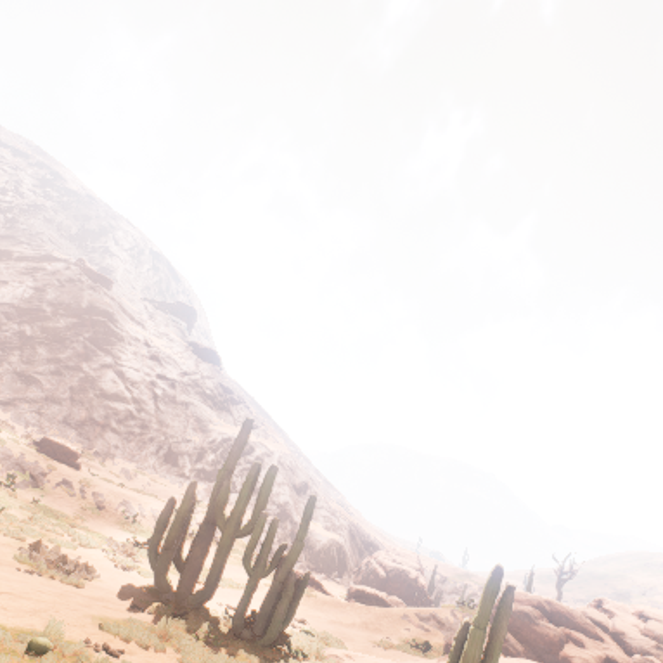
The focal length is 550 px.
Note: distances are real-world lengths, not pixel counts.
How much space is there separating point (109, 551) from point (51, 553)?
6.14 metres

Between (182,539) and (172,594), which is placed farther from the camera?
(182,539)

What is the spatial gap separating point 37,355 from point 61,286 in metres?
13.6

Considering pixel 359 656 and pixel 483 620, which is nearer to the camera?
pixel 483 620

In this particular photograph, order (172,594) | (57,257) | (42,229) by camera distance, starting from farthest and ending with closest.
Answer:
(42,229) → (57,257) → (172,594)

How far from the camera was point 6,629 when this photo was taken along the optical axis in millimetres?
8777

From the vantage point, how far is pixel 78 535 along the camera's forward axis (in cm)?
2051

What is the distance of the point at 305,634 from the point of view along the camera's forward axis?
16779mm

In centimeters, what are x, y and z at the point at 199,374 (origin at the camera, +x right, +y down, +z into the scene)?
(-1373, 490, 6016)

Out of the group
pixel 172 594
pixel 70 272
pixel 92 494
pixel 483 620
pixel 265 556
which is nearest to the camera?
pixel 483 620

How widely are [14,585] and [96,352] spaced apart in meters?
41.7

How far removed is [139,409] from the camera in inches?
1886

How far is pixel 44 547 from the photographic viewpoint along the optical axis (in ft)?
47.6

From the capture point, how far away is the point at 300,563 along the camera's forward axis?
42.9 meters

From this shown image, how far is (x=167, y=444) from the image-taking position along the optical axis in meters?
46.2

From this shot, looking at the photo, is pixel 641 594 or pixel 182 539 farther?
pixel 641 594

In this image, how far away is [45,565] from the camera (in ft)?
47.1

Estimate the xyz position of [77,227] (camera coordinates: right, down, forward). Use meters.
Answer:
(-33.92, -13.57, 79.09)

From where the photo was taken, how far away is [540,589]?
6982 cm

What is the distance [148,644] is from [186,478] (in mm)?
35218

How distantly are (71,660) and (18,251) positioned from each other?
65535 millimetres

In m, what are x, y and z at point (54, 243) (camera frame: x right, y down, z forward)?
(-33.90, -10.52, 72.66)

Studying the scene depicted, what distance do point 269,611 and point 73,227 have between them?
248ft
